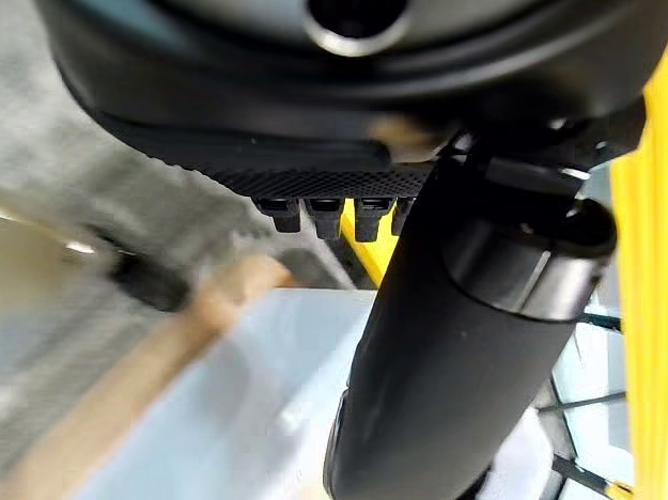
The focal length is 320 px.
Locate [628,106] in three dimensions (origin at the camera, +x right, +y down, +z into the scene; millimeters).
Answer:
(50, -24, 53)

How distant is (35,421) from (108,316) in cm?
19.0

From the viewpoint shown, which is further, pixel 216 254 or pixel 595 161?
pixel 216 254

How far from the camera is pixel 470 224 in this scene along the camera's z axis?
2.56 inches

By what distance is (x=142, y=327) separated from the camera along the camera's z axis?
0.577m

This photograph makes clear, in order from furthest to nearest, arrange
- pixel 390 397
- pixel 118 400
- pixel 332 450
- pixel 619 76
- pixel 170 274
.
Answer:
pixel 170 274, pixel 118 400, pixel 332 450, pixel 390 397, pixel 619 76

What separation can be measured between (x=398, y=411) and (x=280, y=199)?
7.3cm

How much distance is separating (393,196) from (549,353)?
57 mm

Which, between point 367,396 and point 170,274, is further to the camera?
point 170,274

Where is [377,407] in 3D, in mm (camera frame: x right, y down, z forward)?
(13, 48, 96)

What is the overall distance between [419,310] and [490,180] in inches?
1.33

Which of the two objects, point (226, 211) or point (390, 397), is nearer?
point (390, 397)

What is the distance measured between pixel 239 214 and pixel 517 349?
61.2 centimetres

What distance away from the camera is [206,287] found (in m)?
0.605

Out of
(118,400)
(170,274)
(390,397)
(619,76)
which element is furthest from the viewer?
(170,274)

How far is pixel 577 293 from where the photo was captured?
0.215ft

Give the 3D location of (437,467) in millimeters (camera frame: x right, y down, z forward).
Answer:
(31, 65, 94)

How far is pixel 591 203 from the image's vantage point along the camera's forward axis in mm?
67

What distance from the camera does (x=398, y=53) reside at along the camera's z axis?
4.8 cm

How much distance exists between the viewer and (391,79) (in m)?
0.051

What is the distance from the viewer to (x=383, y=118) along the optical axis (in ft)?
0.185

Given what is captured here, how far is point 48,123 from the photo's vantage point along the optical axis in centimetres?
49.2

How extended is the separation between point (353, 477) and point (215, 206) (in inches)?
22.59
